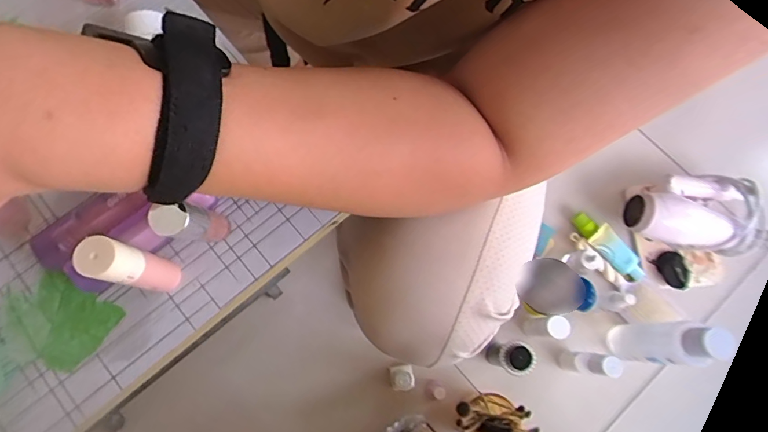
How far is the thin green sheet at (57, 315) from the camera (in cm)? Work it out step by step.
Edges: (9, 293), (85, 359)
True span ≈ 6.0 cm
Span in pixels = √((85 − 9)² + (359 − 293)²) = 101 px
Focal length ≈ 440 px
Depth = focal length × true span / span in pixels = 440 × 6.0 / 101 = 26.1 cm
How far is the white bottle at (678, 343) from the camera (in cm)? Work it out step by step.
Edges: (605, 339), (736, 345)
True span ≈ 19.0 cm
Span in pixels = √((736 − 605)² + (345 − 339)²) = 131 px
Depth = focal length × true span / span in pixels = 440 × 19.0 / 131 = 63.8 cm
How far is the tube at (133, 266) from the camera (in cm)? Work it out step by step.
Edges: (72, 252), (182, 275)
True span ≈ 6.0 cm
Span in pixels = √((182 − 72)² + (275 − 252)²) = 112 px
Depth = focal length × true span / span in pixels = 440 × 6.0 / 112 = 23.6 cm
